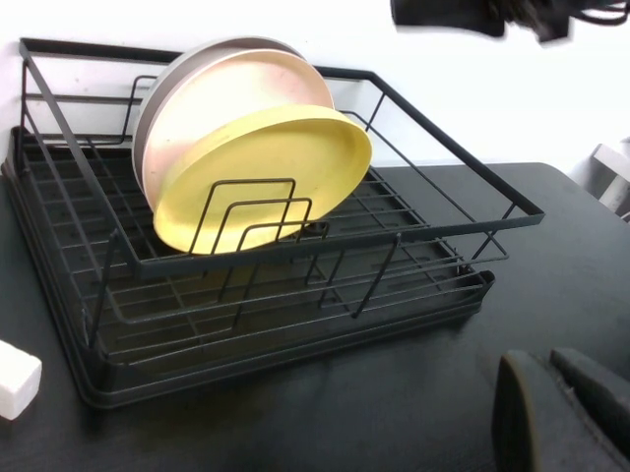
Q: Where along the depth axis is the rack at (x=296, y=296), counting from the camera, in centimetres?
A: Around 56.0 cm.
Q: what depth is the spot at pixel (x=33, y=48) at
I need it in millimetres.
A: Close to 531 mm.
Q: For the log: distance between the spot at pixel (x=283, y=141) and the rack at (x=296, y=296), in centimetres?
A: They're about 14.6 cm apart.
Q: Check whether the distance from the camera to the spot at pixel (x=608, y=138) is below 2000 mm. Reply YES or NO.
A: YES
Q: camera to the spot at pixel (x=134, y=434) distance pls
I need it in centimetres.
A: Maybe 40.3 cm.
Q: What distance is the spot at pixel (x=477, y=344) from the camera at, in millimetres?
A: Its depth is about 607 mm.
